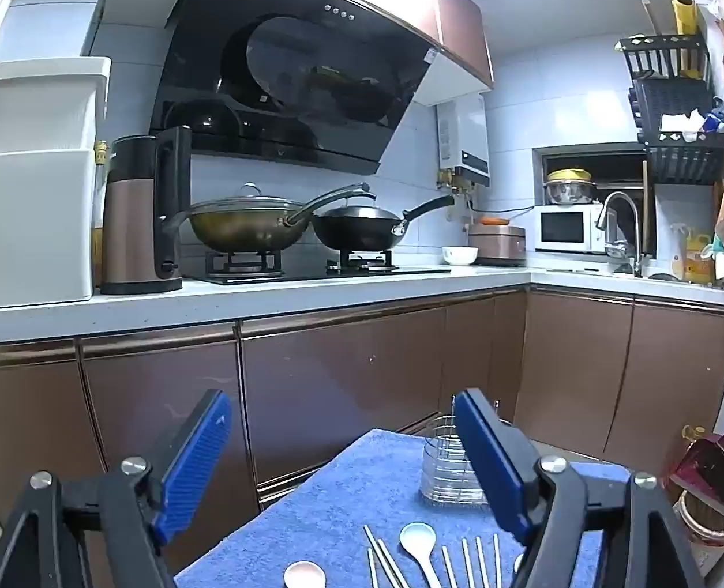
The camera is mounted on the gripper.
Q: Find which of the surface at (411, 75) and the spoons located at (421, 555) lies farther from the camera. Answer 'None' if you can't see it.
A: surface at (411, 75)
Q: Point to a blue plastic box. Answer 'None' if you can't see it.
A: None
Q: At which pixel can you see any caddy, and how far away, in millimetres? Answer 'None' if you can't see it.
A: (450, 471), 491 millimeters
